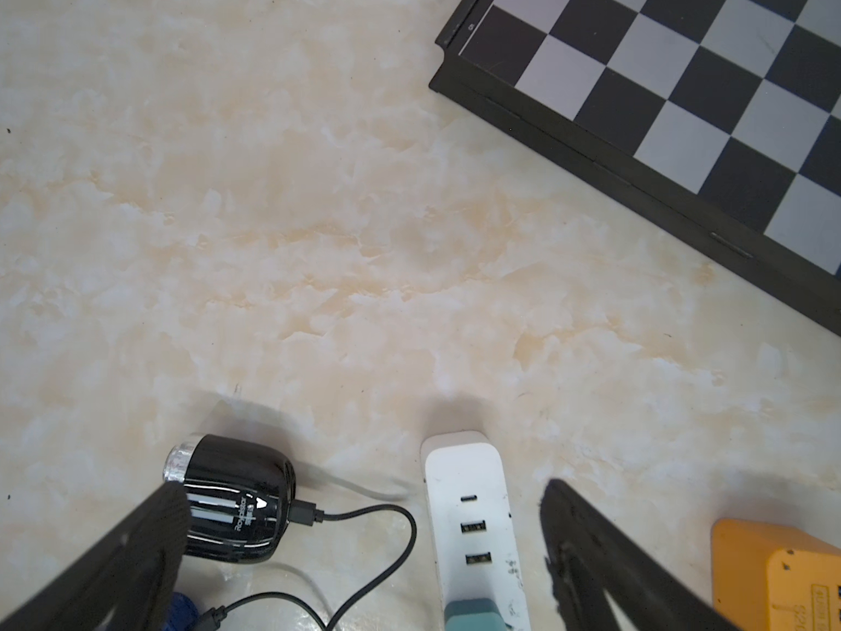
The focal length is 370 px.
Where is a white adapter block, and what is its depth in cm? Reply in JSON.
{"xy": [475, 540], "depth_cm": 18.5}
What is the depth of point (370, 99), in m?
0.247
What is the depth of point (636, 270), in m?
0.221
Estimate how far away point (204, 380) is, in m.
0.230
